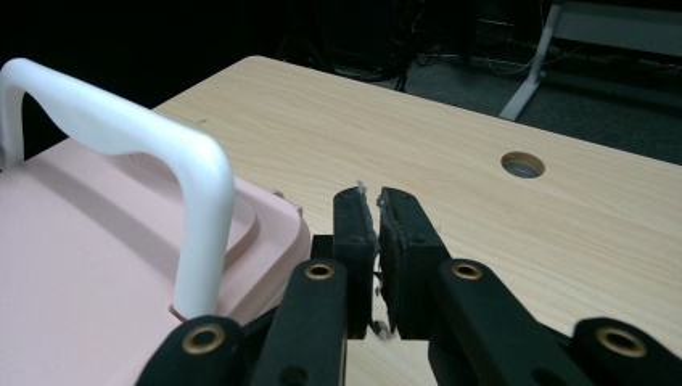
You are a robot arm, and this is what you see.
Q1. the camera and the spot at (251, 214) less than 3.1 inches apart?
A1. no

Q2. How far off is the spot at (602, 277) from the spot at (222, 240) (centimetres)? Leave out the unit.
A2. 33.6

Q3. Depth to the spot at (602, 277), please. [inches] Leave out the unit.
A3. 12.2

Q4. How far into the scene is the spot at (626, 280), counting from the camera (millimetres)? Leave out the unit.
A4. 306

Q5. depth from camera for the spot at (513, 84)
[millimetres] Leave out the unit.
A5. 1749

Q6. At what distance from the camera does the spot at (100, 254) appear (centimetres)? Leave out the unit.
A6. 18.1

